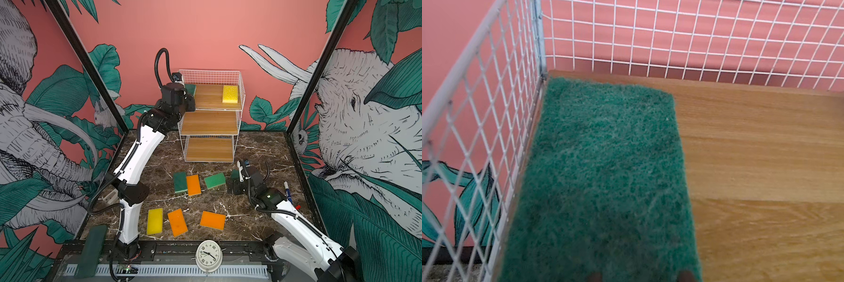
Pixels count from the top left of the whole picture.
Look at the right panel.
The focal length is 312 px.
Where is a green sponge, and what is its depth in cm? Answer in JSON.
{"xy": [602, 197], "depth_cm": 12.2}
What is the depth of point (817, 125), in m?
0.204
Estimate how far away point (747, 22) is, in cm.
34.8
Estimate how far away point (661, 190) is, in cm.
12.7
